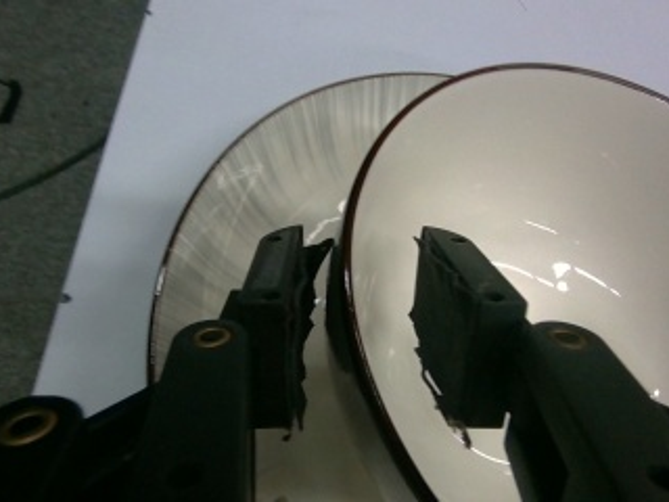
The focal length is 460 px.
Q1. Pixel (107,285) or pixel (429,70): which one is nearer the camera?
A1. pixel (107,285)

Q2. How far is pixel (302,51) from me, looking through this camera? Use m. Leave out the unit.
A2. 0.194

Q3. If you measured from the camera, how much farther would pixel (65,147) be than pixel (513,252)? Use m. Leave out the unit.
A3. 0.702

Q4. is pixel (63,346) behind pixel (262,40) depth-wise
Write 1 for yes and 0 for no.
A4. 0

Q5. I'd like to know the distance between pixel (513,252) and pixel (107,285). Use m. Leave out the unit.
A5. 0.128

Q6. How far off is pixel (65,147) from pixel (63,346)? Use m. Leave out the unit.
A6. 0.885

